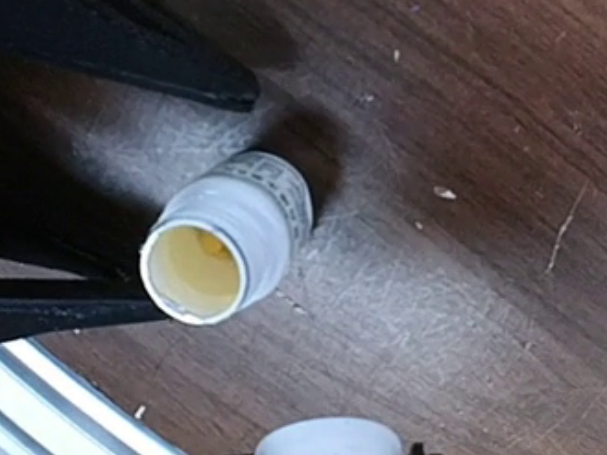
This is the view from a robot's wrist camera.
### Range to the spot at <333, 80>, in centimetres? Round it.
15

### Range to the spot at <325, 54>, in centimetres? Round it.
15

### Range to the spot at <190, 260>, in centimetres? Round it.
13

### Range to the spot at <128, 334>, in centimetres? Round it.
19

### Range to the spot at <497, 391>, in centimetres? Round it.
17

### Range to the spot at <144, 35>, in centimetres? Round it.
11

